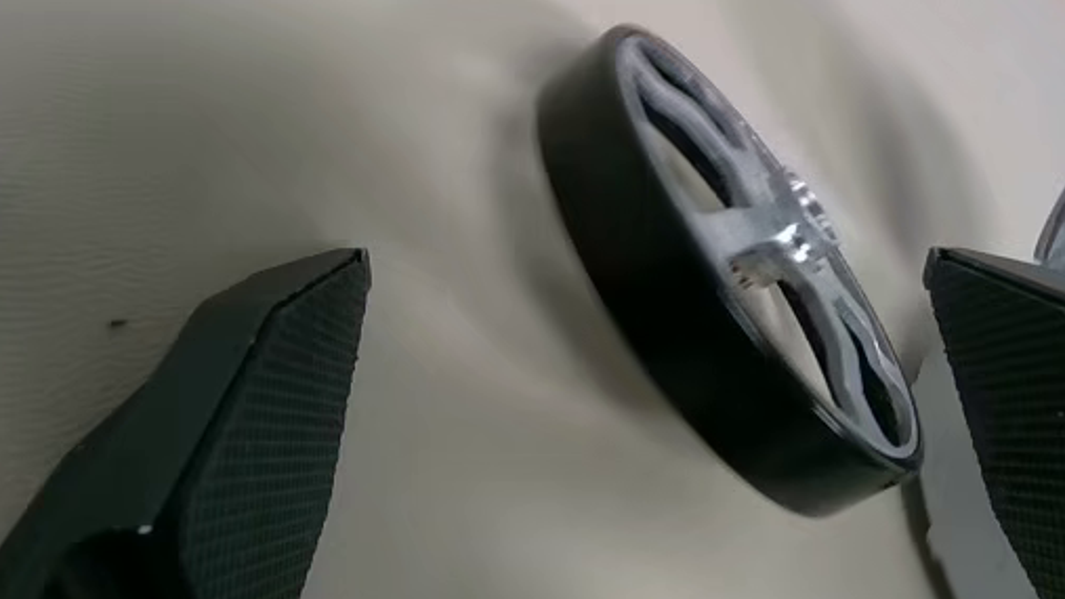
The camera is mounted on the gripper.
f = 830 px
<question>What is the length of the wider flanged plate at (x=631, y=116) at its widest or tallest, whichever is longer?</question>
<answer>7.9 centimetres.</answer>
